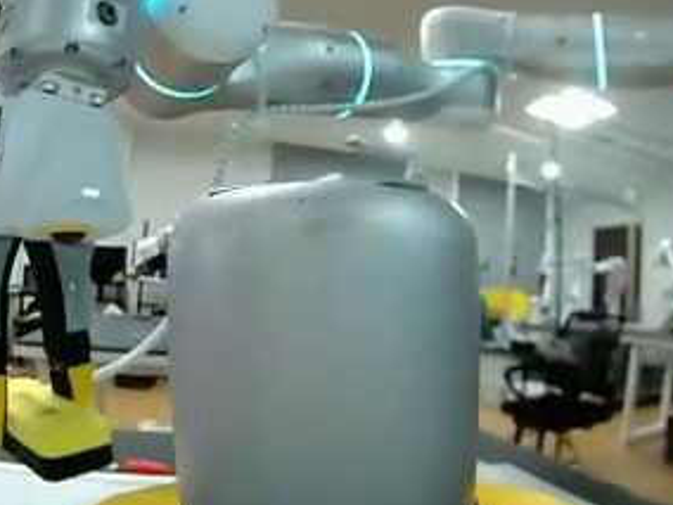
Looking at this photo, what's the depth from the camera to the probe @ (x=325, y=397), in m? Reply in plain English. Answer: The range from the camera to the probe @ (x=325, y=397) is 0.068 metres.
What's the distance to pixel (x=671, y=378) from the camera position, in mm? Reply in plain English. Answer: The distance between the lens and pixel (x=671, y=378) is 3094 millimetres.
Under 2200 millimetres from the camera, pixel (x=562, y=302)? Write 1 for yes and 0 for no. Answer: 0
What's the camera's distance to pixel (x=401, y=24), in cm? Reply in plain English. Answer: The distance from the camera to pixel (x=401, y=24) is 299.6 centimetres.
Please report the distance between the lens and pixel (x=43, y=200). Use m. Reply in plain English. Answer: Pixel (x=43, y=200) sits 0.225 metres from the camera.
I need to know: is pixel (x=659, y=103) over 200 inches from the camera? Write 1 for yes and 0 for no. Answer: 0
